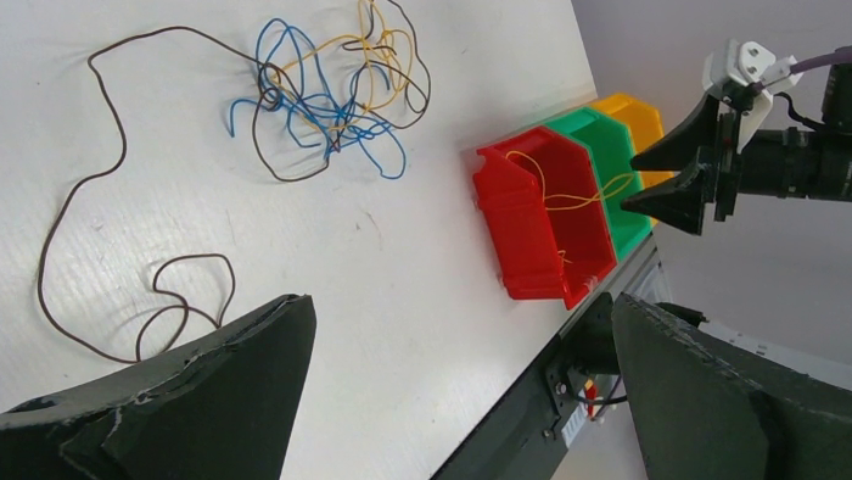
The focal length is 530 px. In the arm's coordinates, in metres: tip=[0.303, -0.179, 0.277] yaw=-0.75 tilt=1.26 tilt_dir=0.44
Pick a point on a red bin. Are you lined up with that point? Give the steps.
Red bin: at (541, 263)
Spot straight below the gripper: (143, 327)
Gap right in the picture ~ 0.335 m
Gap up in the picture ~ 0.074 m
Picture right, in the arm's axes = (cos(yaw), sin(yaw)) = (cos(-0.75), sin(-0.75)) = (0.732, -0.682)
Picture up, in the arm's axes = (-sin(yaw), cos(yaw)) = (0.682, 0.732)
Move = gap right * picture right + gap up * picture up = 0.335 * (0.732, -0.682) + 0.074 * (0.682, 0.732) = (0.296, -0.174) m
Goal = tip + move = (0.303, -0.179) + (0.296, -0.174) = (0.599, -0.353) m
Length of the move = sqrt(0.296**2 + (-0.174)**2) = 0.343 m
Lined up (within 0.02 m)? 0.343 >= 0.02, so no
